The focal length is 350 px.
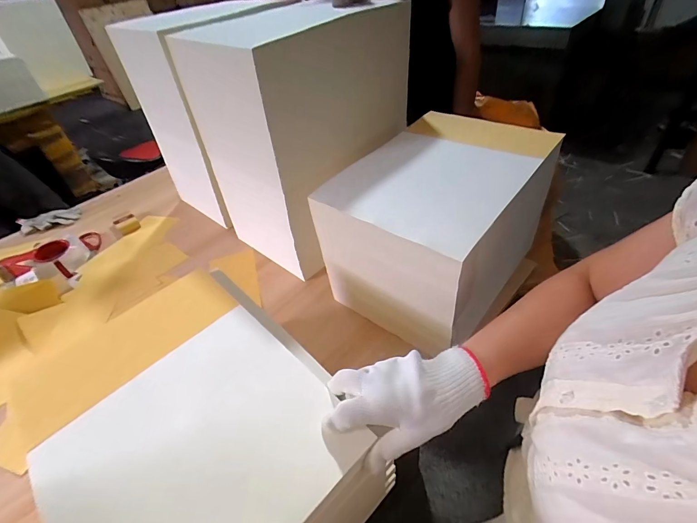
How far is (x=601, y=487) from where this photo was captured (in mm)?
203

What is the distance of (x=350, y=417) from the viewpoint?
1.072ft

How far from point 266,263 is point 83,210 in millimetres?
760

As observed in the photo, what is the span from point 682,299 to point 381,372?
0.768ft

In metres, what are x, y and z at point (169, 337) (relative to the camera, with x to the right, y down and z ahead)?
(-0.235, 0.101, 0.461)

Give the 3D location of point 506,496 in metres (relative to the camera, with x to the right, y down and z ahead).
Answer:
(0.185, 0.276, 0.412)

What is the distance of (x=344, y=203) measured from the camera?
0.535 m

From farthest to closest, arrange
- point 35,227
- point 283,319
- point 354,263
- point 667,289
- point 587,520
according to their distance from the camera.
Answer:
point 35,227
point 283,319
point 354,263
point 667,289
point 587,520

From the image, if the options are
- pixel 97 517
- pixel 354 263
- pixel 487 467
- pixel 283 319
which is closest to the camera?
pixel 97 517

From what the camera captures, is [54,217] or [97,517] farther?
[54,217]

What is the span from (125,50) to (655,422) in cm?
107.8

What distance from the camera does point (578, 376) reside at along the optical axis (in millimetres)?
263

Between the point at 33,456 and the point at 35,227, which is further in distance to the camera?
the point at 35,227

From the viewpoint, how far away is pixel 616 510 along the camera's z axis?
19.4 centimetres

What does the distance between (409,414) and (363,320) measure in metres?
0.377

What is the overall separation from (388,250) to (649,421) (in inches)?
13.82

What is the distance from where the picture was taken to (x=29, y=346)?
73.4 cm

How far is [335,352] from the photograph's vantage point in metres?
0.634

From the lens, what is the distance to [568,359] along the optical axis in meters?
0.280

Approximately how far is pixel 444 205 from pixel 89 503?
540 millimetres

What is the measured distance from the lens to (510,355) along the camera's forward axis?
1.154 feet

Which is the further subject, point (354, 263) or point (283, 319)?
point (283, 319)

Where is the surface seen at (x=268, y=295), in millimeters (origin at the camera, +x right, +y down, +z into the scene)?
(-165, 71, 721)
